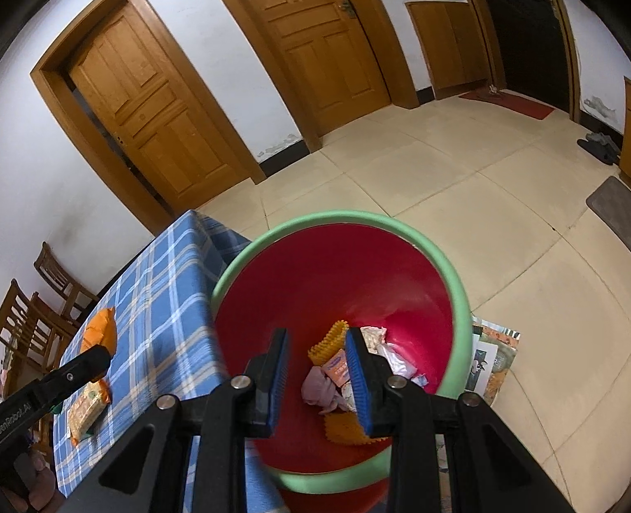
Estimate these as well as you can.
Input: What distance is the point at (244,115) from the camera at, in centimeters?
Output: 139.3 centimeters
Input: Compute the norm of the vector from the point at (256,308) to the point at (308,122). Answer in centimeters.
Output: 160.5 centimeters
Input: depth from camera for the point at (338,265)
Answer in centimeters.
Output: 29.2 centimeters
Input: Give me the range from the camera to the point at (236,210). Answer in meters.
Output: 1.597 meters
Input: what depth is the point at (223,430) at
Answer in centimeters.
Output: 5.3 centimeters
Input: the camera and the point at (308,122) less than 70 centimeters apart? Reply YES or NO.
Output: NO
